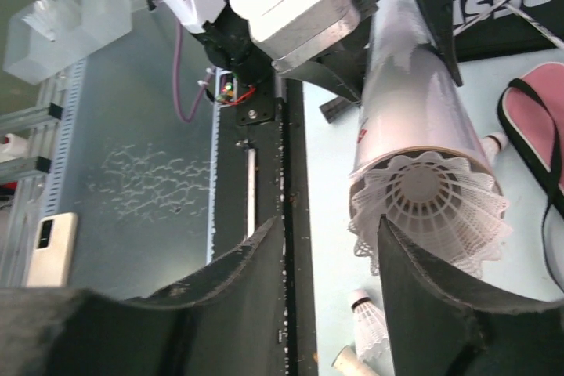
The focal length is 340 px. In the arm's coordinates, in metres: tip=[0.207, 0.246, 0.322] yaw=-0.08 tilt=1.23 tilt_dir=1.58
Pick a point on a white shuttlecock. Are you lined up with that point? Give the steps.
White shuttlecock: pixel (435, 197)
Where the gripper would land, going straight down: (393, 275)
Gap right in the picture ≈ 0.048 m
Gap up in the picture ≈ 0.017 m
Picture right, in the arm's axes = (cos(yaw), sin(yaw)) = (cos(-0.08), sin(-0.08)) = (0.997, -0.080)
Picture up, in the arm's axes = (-sin(yaw), cos(yaw)) = (0.080, 0.997)
Move = gap right * picture right + gap up * picture up = 0.048 * (0.997, -0.080) + 0.017 * (0.080, 0.997) = (0.049, 0.013) m
Target = tip + move = (0.207, 0.246) + (0.049, 0.013) = (0.256, 0.259) m
Distance to move = sqrt(0.049^2 + 0.013^2) = 0.051 m
Lined up (within 0.02 m)? 0.051 >= 0.02, so no
